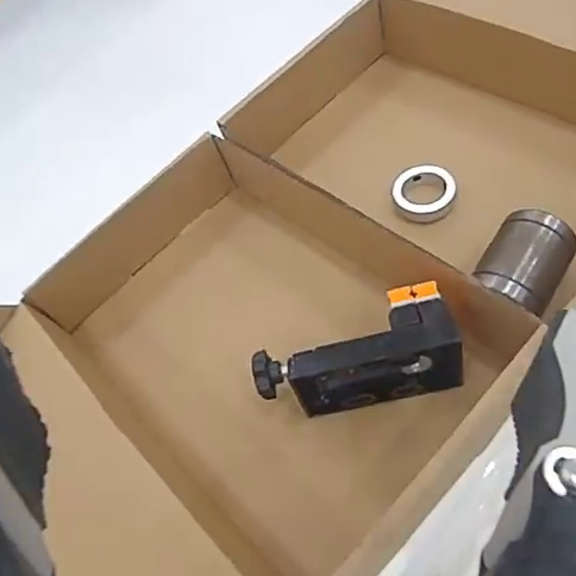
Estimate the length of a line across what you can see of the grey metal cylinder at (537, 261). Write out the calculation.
Real span ~ 4.8 cm
Endpoints: (494, 237), (563, 275)
Apparent span = sqrt((563 - 494)**2 + (275 - 237)**2) = 79 px
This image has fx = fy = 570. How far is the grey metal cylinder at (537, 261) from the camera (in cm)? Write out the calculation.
Distance from the camera = focal length * real span / apparent span = 570 * 4.8 / 79 = 34.6 cm
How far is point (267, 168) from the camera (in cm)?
45.1
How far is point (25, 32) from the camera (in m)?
2.113
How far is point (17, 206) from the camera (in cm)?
157.1
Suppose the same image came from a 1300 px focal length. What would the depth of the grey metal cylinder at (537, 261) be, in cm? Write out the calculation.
Distance from the camera = focal length * real span / apparent span = 1300 * 4.8 / 79 = 79.0 cm
